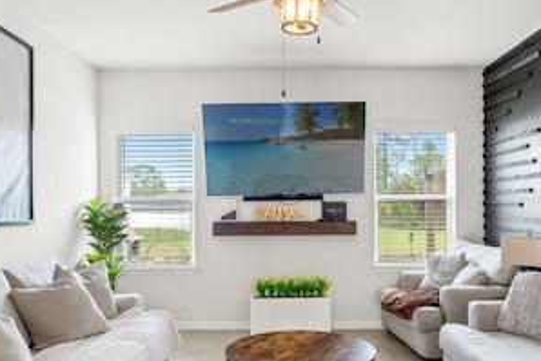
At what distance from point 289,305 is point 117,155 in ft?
8.10

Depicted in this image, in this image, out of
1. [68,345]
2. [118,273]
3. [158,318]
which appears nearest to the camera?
[68,345]

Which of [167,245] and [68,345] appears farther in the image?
[167,245]

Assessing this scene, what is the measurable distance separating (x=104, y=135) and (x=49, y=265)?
2.04 meters

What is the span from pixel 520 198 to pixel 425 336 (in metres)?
1.55

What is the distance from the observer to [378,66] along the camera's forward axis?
212 inches

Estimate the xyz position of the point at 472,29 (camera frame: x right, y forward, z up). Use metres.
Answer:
(1.70, 4.24, 1.26)

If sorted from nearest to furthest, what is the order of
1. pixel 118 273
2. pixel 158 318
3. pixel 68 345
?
1. pixel 68 345
2. pixel 158 318
3. pixel 118 273

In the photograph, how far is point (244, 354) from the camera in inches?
119

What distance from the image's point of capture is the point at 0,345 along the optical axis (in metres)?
2.46

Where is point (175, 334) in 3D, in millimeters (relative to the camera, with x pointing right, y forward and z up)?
(-717, 3897, -1182)

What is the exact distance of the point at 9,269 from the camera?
341cm

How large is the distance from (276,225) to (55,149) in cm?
220

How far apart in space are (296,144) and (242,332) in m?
2.05

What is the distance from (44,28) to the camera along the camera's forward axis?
14.1 feet

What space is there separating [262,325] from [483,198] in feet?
8.93

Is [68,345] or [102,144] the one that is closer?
[68,345]

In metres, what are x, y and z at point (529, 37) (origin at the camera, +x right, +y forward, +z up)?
(2.27, 4.41, 1.25)

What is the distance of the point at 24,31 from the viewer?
158 inches

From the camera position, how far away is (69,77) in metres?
4.85

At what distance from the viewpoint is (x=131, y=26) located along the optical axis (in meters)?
4.20

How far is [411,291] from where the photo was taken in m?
4.90

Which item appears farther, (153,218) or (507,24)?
(153,218)
